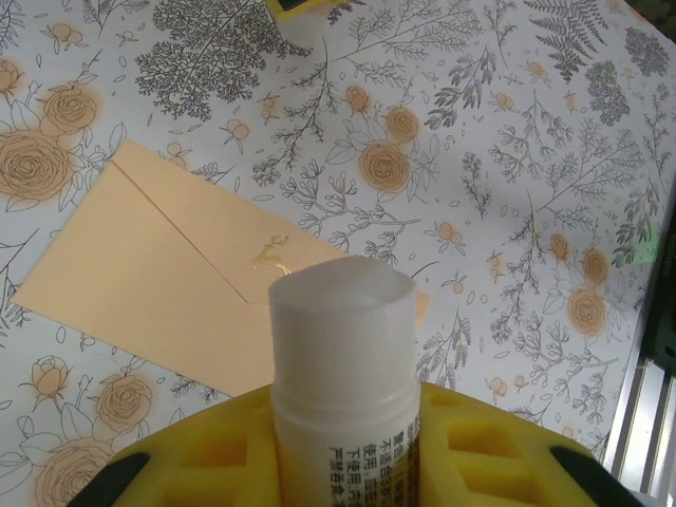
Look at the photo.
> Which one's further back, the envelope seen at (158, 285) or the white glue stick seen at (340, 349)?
The envelope
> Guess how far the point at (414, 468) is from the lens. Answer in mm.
68mm
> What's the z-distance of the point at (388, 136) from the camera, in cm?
30.8cm
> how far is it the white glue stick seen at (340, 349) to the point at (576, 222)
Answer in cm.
35.6cm
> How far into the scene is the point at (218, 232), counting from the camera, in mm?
252mm
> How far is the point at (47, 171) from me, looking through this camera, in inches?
9.1in
